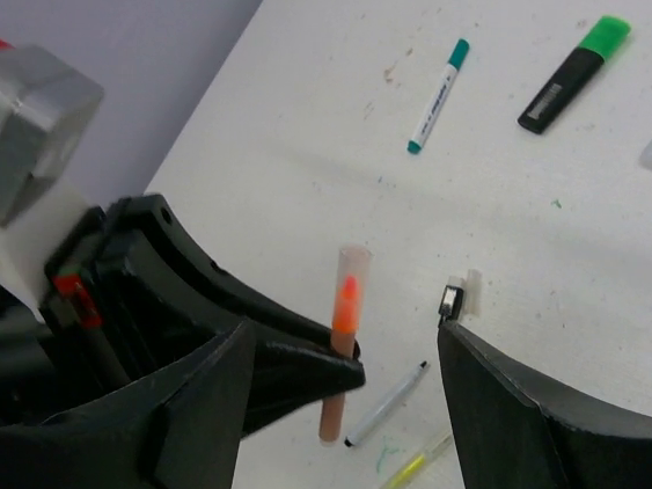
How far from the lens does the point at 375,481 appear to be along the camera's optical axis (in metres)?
0.323

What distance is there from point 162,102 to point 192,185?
0.541 feet

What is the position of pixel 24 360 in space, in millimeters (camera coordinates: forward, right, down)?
(163, -106, 41)

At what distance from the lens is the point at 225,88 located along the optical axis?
0.641 m

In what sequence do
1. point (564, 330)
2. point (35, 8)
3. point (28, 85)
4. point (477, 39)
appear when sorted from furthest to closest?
point (35, 8), point (477, 39), point (564, 330), point (28, 85)

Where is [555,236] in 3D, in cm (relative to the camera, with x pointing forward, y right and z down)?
(32.1, 16.6, -0.6)

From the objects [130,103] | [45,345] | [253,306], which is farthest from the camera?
[130,103]

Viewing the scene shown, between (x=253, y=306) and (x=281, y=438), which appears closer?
(x=253, y=306)

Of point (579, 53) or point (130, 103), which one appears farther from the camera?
point (130, 103)

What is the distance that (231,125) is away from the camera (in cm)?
59.8

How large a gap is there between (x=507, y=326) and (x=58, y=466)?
311mm

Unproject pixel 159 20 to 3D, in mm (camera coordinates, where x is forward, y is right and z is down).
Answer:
(633, -226, -304)

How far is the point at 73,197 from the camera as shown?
0.166 m

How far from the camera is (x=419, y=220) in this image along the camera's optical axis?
0.389 meters

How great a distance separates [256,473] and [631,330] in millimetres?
306

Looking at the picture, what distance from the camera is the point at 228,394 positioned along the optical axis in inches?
4.58

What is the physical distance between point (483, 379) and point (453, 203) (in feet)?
0.967

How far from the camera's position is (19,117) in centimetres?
12.0

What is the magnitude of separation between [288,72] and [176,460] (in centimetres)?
55.5

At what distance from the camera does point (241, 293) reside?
0.657 feet

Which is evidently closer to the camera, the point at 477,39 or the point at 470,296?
the point at 470,296

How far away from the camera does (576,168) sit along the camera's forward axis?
332 mm

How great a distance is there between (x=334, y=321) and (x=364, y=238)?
22.0 cm
